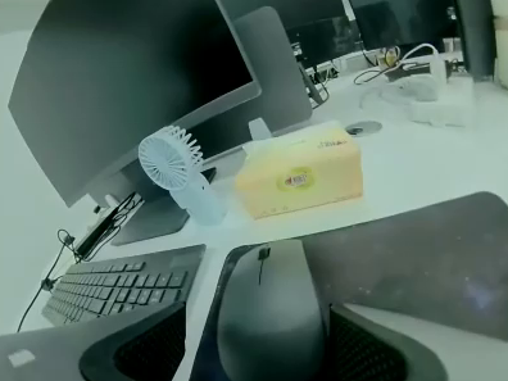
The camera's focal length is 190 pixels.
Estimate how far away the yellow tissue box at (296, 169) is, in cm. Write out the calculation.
True size ≈ 11.8 cm
Edge pixels: (235, 183), (360, 156)
Size in the image = √((360 − 235)² + (183 − 156)²) = 128 px
Depth = focal length × true size / size in the image = 190 × 11.8 / 128 = 17.5 cm
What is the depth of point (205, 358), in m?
0.114
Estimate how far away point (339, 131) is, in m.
0.178
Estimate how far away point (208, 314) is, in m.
0.144
